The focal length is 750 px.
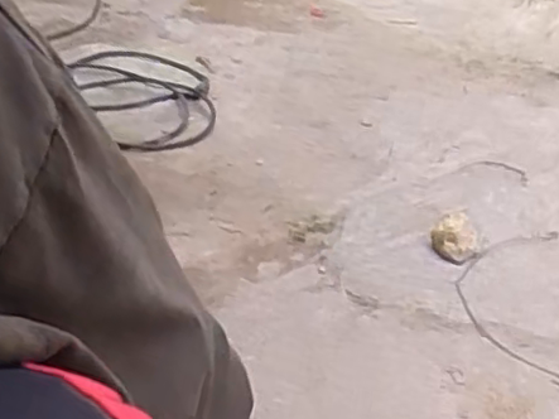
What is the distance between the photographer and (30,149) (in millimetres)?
228

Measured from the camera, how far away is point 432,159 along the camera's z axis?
1260 mm

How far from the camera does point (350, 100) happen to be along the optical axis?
146.1 cm

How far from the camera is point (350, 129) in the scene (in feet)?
4.495

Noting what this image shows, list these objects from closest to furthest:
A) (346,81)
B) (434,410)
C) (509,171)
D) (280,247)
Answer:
(434,410) → (280,247) → (509,171) → (346,81)

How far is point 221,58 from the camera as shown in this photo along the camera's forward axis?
5.142ft

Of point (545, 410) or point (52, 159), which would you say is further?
point (545, 410)

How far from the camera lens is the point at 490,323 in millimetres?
876

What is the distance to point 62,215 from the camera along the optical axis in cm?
24.8

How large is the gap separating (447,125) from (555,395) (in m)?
0.664

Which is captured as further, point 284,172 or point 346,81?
point 346,81

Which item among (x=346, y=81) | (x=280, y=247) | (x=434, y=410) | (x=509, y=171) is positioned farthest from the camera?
(x=346, y=81)

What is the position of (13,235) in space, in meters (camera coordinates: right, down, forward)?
(-0.079, 0.008, 0.234)

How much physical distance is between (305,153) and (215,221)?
266 mm

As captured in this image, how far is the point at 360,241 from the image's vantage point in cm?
100.2

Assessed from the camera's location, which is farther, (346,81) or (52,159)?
(346,81)

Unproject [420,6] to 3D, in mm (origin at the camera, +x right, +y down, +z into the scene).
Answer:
(370, -532, 1937)

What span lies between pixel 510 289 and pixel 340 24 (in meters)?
1.061

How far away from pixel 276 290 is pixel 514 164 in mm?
509

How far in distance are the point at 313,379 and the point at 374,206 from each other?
0.366 meters

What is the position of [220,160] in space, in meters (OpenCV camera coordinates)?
(-0.097, -0.080, 1.256)

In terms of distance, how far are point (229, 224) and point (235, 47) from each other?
667 millimetres

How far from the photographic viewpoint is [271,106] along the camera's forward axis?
142.2cm
